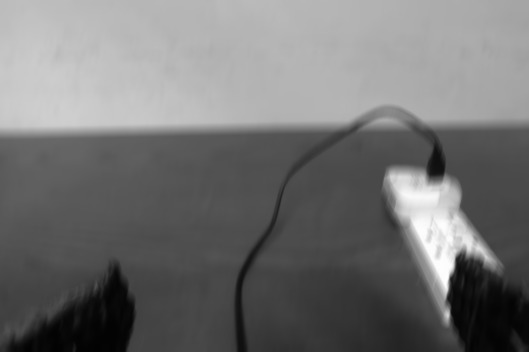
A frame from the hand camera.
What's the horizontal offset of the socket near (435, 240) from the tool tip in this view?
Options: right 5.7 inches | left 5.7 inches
right 5.7 inches
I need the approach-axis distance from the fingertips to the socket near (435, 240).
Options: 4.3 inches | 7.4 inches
7.4 inches
